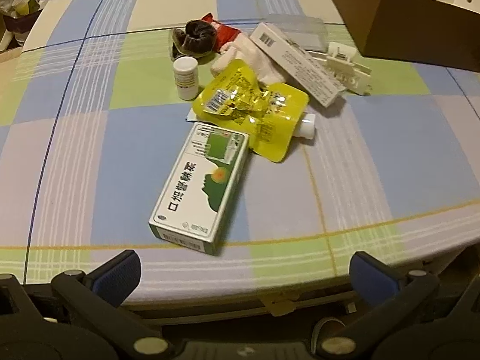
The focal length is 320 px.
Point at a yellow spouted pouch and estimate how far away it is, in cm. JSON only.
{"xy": [253, 110], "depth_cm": 31.8}
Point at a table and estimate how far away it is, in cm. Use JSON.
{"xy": [383, 161], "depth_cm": 33.3}
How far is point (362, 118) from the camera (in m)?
0.365
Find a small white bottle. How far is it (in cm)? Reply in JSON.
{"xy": [186, 75], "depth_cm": 33.3}
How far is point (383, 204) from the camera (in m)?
0.305
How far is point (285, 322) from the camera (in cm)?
90.5
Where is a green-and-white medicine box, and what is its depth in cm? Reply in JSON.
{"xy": [198, 187], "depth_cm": 27.0}
